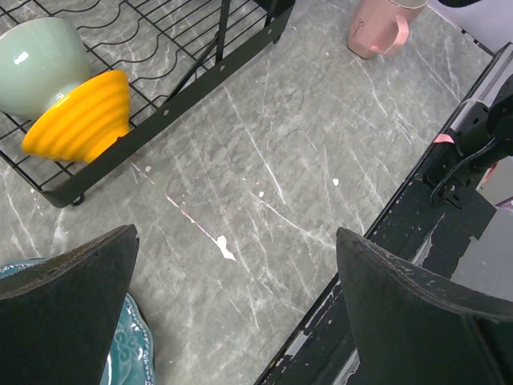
When the pale green bowl at (31, 66) and the dish rack at (180, 43) are compared, the object farther from the robot's fingertips is the dish rack.
Distance to the camera of the dish rack at (180, 43), compared with the teal plate at (128, 369): farther.
To reach the teal plate at (128, 369), the pale green bowl at (31, 66) would have to move horizontally in the image, toward the right.
The dish rack at (180, 43) is the target; the vertical direction the teal plate at (128, 369) needs to travel in the image is up.
